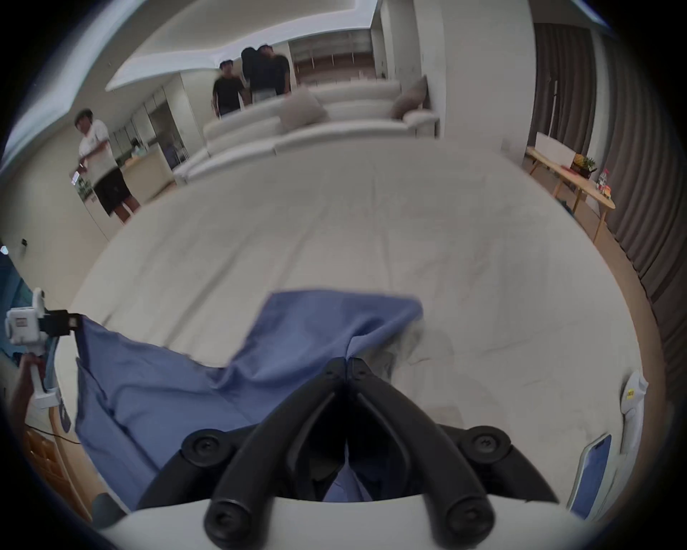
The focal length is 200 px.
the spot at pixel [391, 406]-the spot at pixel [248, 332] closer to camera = spot at pixel [391, 406]
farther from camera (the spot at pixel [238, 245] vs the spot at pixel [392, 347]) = spot at pixel [238, 245]
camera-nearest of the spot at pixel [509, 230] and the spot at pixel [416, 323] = spot at pixel [416, 323]
